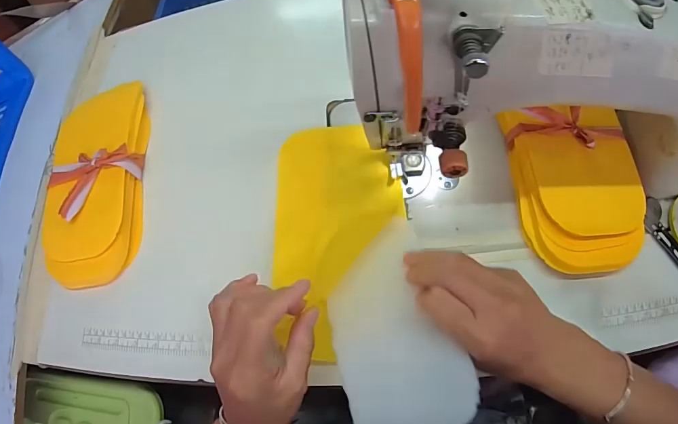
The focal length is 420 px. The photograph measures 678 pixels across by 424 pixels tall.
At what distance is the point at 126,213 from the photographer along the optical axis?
1.333 ft

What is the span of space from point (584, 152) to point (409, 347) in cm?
24.4

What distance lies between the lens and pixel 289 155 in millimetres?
414

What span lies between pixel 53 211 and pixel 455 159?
0.426m

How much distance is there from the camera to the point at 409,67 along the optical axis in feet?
0.617

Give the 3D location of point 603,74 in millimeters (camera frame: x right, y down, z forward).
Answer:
(164, -82, 206)

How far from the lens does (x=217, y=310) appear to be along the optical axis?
27.2 cm

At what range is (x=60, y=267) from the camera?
0.391 meters

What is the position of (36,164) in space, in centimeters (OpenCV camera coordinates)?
(-43.4, -7.4, 48.6)

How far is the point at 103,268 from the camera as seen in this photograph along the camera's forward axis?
0.389 meters

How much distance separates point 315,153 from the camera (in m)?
0.413

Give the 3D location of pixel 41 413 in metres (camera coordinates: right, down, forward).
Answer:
(-0.433, 0.305, 0.452)

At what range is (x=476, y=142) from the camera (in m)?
0.404

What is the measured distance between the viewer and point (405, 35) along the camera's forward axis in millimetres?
174
